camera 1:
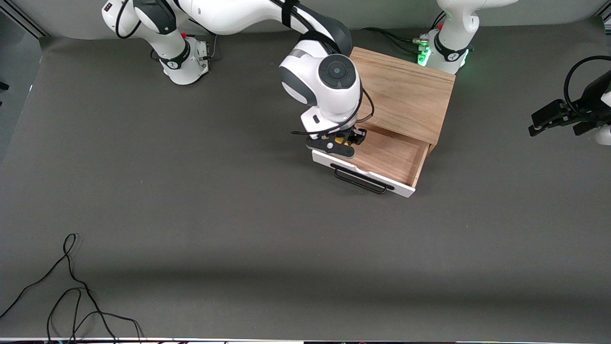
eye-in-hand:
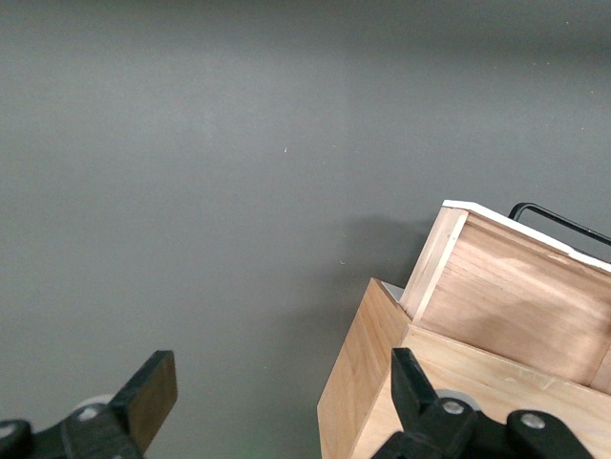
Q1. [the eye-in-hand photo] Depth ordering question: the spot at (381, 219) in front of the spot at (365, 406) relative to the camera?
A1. no

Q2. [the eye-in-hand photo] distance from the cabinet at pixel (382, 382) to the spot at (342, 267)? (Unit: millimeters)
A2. 226 mm

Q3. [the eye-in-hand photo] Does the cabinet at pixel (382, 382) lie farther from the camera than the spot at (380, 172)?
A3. no

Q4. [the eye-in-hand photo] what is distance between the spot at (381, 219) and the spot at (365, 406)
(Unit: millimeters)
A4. 289 mm

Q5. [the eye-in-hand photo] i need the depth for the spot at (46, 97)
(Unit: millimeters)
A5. 563 mm

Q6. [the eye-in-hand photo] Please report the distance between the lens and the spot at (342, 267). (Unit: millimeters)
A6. 623 mm

